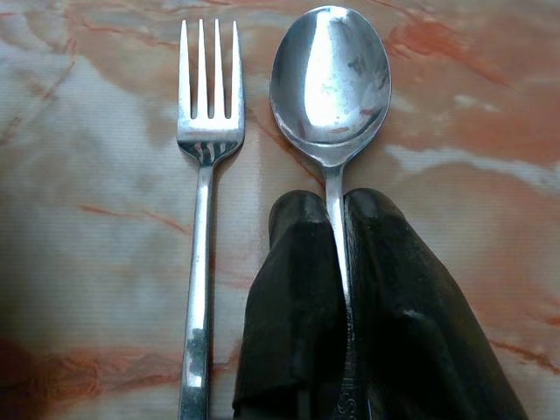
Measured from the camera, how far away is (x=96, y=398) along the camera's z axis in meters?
0.09

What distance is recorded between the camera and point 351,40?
12.5 centimetres

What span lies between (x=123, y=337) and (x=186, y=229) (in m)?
0.03

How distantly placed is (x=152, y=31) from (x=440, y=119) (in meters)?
0.12

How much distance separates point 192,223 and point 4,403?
6.3 cm

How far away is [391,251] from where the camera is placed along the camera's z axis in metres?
0.07

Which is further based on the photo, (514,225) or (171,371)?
(514,225)

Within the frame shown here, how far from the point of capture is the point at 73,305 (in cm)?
9.7

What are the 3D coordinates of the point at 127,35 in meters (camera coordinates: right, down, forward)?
(-0.064, -0.072, 0.147)

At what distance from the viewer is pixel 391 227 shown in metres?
0.08

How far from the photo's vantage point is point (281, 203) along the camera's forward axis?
0.341ft

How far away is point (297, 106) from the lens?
0.13 m

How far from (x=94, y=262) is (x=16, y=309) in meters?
0.02

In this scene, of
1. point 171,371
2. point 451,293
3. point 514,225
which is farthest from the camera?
point 514,225

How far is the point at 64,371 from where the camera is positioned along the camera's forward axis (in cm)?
8.9

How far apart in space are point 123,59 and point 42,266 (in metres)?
0.09

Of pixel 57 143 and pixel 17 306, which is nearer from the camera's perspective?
pixel 17 306

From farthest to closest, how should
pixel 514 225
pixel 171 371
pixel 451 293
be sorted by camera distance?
pixel 514 225, pixel 171 371, pixel 451 293

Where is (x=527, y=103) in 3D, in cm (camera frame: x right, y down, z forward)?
(10.3, -4.2, 14.3)

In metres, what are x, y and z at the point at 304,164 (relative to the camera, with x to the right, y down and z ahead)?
(0.009, -0.014, 0.121)

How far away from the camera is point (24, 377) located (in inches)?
3.48

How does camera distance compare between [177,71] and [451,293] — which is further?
[177,71]

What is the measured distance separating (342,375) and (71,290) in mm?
77
